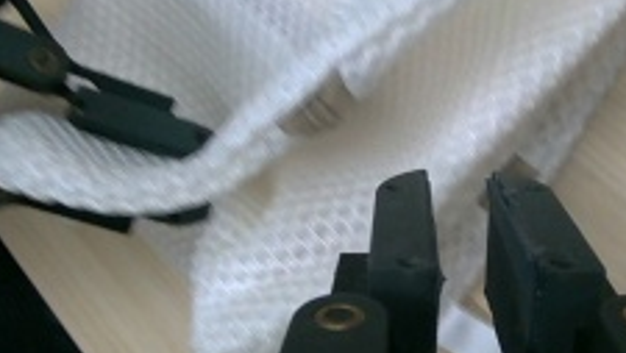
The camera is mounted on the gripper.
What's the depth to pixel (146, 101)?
about 0.170 m

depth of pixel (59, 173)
about 0.145 m

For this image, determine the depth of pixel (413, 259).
about 0.073 m

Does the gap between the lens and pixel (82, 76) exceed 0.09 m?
yep

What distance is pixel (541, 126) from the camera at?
about 0.146 m

